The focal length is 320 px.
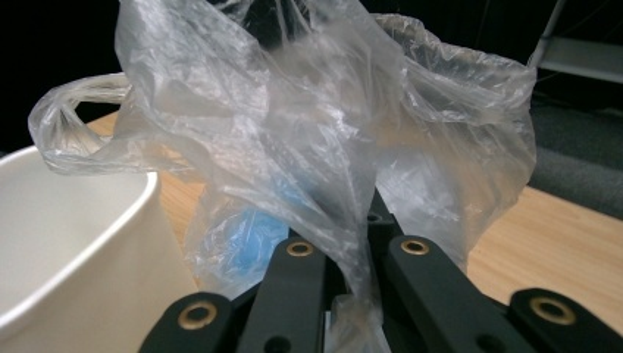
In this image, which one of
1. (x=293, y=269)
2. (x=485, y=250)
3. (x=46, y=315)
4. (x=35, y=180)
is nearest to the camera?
(x=293, y=269)

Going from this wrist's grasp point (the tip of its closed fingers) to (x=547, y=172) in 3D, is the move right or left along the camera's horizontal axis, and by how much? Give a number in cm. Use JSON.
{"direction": "right", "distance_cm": 102.3}

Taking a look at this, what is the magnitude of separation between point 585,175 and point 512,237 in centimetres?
140.1

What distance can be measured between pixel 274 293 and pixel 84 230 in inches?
9.58

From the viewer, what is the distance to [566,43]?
1.54 metres

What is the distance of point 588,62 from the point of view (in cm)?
149.4

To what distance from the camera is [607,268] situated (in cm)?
30.8

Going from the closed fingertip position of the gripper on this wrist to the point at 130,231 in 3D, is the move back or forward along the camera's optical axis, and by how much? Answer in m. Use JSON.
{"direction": "forward", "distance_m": 0.059}

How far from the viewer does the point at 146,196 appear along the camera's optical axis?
18.3cm

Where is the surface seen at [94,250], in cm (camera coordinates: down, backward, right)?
(3.6, -15.3, -10.5)

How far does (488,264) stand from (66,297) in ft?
1.11

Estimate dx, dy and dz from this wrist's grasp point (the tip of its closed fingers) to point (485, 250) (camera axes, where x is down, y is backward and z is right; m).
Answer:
(0.070, -0.215, 0.171)

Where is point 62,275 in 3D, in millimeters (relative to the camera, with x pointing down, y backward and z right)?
(45, -143, -112)

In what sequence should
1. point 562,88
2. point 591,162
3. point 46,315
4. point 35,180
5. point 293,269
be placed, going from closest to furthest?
point 293,269, point 46,315, point 35,180, point 591,162, point 562,88

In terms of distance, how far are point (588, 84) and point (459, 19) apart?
757mm

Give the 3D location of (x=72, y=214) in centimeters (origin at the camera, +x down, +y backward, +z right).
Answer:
(2.8, -23.4, -17.6)

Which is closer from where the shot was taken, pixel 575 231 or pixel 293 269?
pixel 293 269

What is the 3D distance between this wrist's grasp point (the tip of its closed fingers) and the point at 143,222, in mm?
126

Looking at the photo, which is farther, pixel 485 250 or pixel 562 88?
pixel 562 88

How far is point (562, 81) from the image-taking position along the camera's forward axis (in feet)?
5.64

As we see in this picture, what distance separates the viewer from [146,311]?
19.8cm

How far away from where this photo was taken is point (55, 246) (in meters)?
0.23

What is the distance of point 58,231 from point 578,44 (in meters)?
2.07

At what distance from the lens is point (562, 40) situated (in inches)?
61.12

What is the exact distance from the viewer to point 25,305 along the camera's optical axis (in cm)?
13.3

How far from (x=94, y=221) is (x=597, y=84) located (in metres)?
2.23

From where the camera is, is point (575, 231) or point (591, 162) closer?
point (575, 231)
